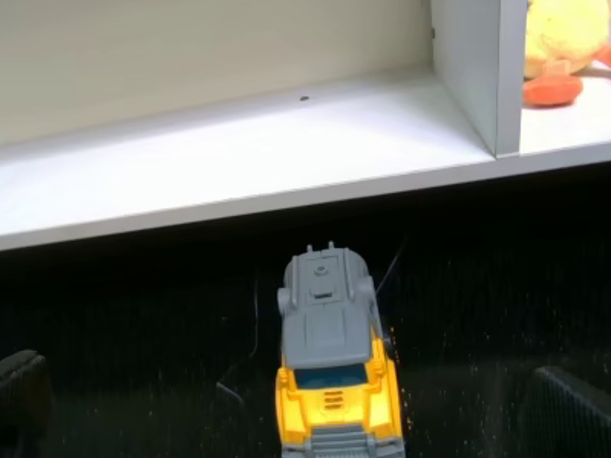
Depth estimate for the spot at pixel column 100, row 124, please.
Approx. 0.485 metres.

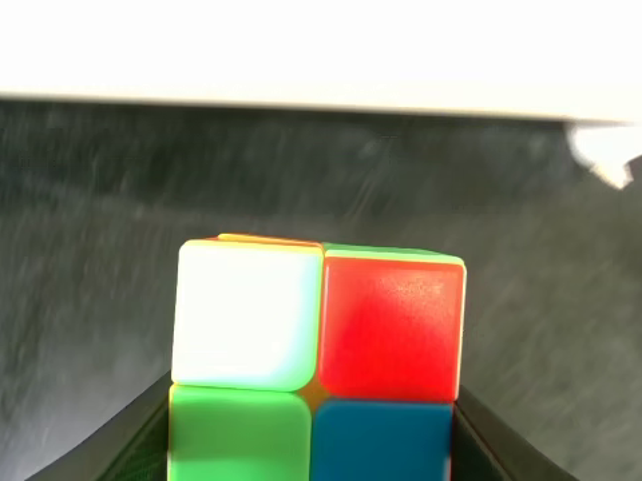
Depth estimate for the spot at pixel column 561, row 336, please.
Approx. 0.285 metres.

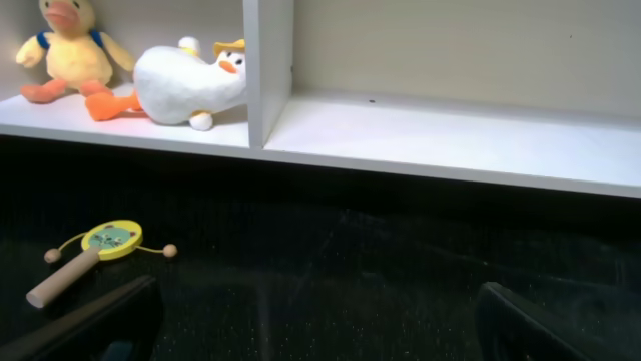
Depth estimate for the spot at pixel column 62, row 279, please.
Approx. 0.262 metres.

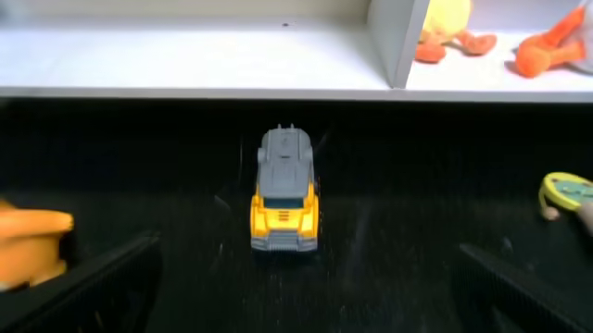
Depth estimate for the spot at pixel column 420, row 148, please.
Approx. 0.362 metres.

